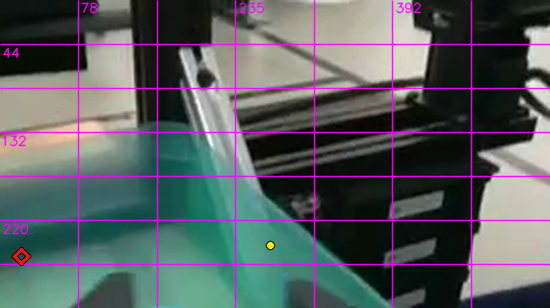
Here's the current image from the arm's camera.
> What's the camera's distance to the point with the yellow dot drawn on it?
317 millimeters
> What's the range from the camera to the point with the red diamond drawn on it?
358 millimeters
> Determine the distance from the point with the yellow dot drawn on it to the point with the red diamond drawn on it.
149 millimeters
